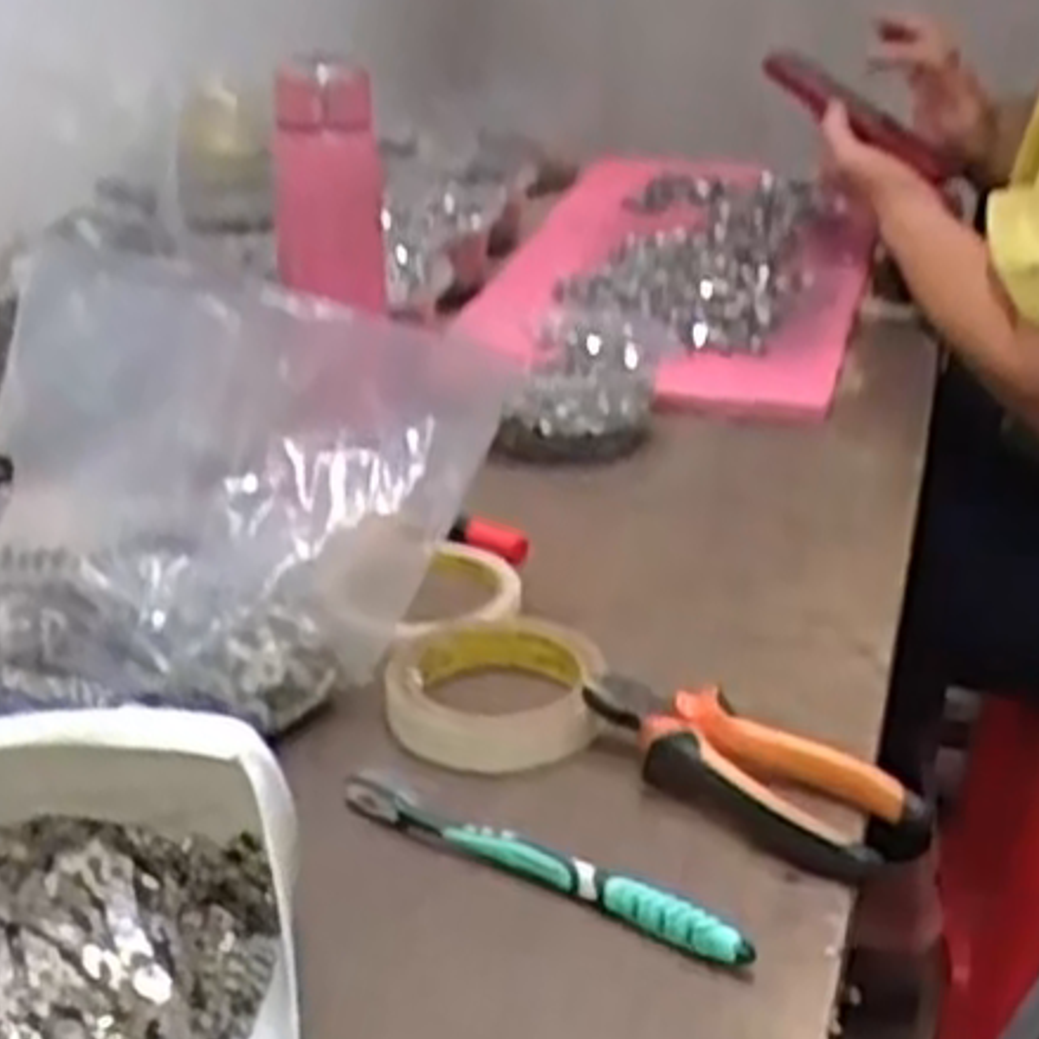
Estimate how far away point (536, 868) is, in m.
0.628
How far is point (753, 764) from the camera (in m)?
0.660
